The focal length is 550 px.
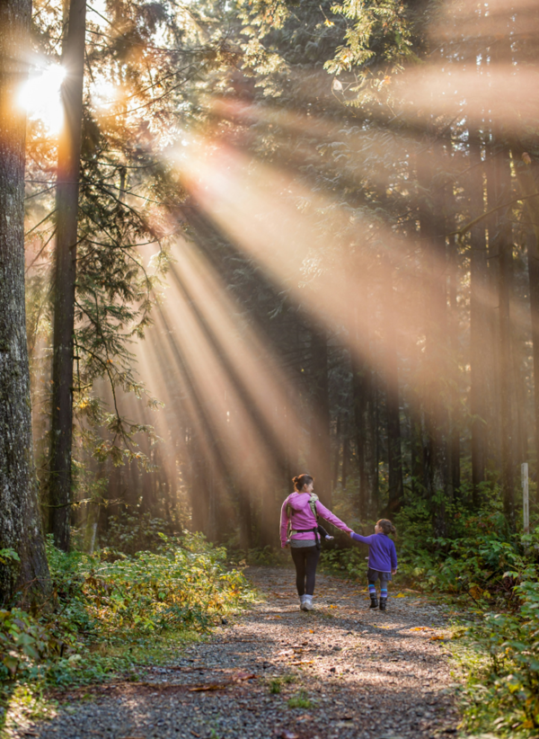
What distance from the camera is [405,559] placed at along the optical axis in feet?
41.4

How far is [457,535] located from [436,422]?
262 centimetres

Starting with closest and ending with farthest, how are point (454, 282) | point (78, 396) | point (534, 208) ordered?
point (534, 208), point (78, 396), point (454, 282)

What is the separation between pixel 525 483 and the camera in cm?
897

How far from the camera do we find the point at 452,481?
17359 mm

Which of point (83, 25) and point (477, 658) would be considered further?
point (83, 25)

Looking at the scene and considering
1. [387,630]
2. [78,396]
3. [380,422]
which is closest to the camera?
[387,630]

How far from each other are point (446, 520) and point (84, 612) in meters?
8.49

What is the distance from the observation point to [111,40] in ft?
36.6

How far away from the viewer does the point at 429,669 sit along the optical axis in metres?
4.80

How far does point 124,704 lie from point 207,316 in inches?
723

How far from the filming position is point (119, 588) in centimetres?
690

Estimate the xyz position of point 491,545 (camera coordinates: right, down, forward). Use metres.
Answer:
(3.70, 2.92, 9.16)

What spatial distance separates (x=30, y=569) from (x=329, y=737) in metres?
3.41

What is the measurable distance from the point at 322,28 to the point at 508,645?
17.1 metres

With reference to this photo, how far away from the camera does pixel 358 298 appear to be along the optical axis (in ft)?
63.1

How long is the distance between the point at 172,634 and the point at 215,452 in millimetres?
17035

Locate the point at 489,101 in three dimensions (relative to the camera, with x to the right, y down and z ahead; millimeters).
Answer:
(4640, -5665, 11648)

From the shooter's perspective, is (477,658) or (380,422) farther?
(380,422)

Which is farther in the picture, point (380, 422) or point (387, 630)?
point (380, 422)

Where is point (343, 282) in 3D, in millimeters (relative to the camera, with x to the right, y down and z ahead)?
(2430, -2842, 18078)

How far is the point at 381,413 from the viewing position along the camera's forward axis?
27.9 m

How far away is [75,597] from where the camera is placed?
21.2ft
